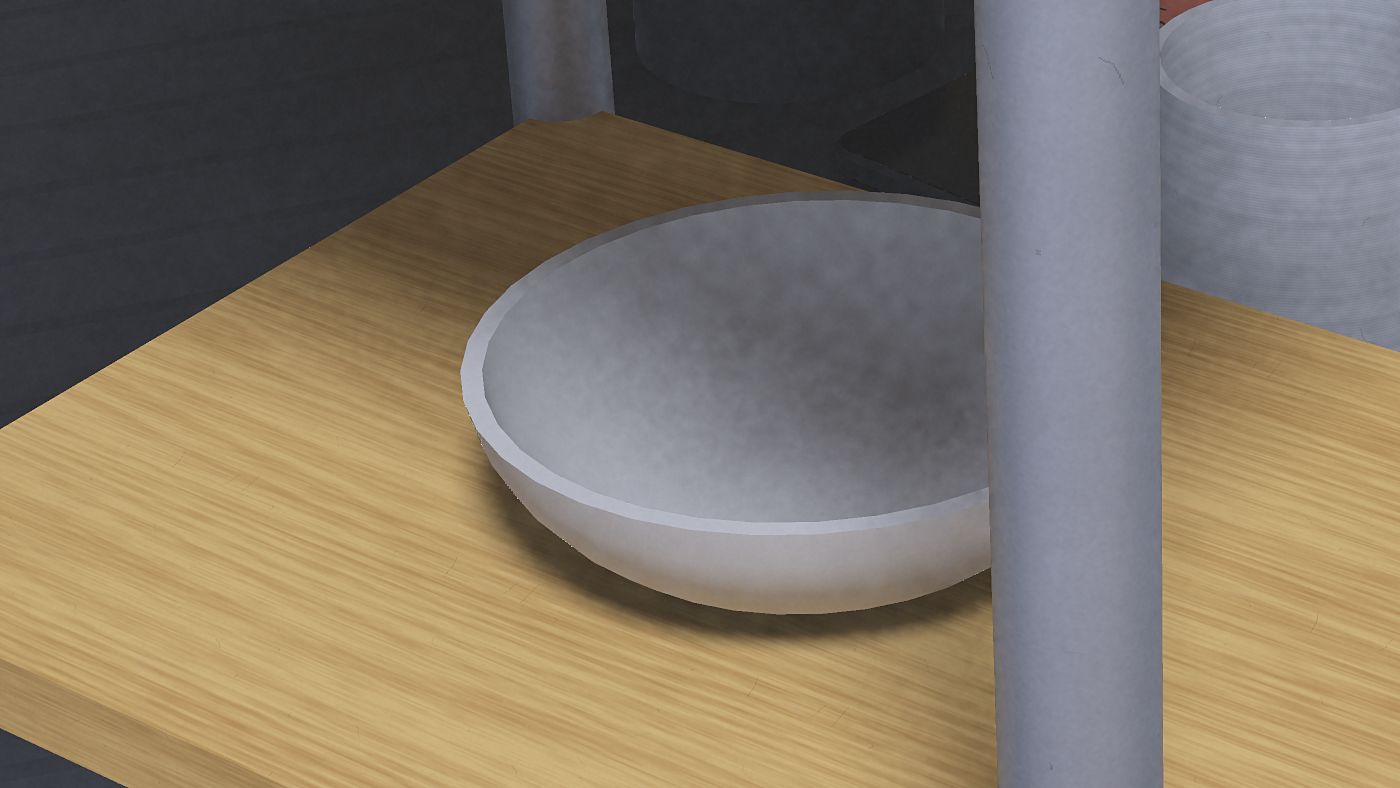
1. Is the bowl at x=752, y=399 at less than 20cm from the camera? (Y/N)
N.
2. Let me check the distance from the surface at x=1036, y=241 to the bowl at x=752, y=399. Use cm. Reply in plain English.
Straight line: 20.7cm.
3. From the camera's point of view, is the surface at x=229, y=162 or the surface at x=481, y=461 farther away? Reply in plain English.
That would be the surface at x=229, y=162.
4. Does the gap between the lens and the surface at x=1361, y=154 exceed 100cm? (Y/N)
N.
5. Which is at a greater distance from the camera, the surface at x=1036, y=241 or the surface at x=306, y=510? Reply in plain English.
The more distant is the surface at x=306, y=510.
